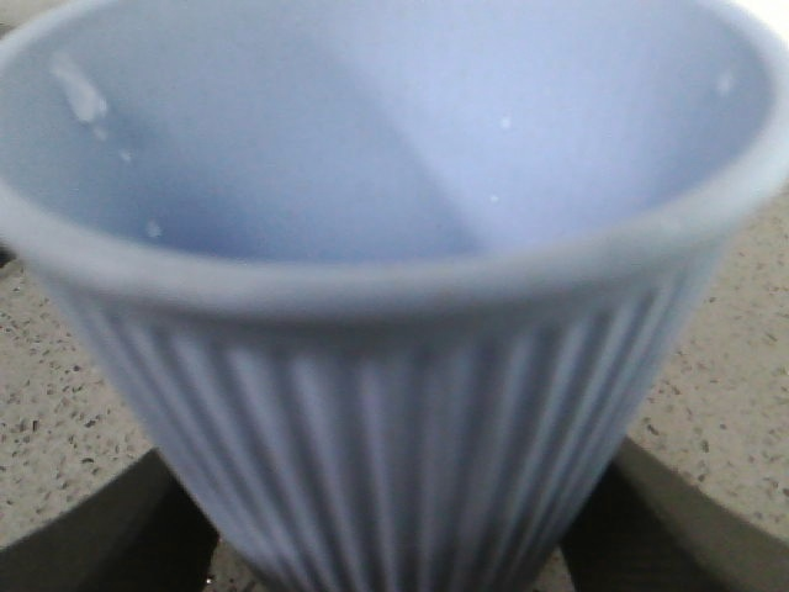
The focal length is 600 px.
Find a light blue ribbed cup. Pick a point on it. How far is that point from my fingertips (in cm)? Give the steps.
Where the fingertips would meet: pixel (402, 447), depth ≈ 11.7 cm
Light blue ribbed cup: pixel (382, 253), depth ≈ 12.4 cm
Forward = object depth − fingertip depth = 12.4 − 11.7 = 0.7 cm
Right of the fingertips ≈ -0.4 cm
Down from the fingertips ≈ -3.8 cm
Straight-line distance = √(forward² + right² + down²) = √(0.7² + (-0.4)² + (-3.8)²) = 3.9 cm
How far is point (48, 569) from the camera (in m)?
0.064
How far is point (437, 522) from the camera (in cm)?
6.8
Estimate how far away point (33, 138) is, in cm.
7.3
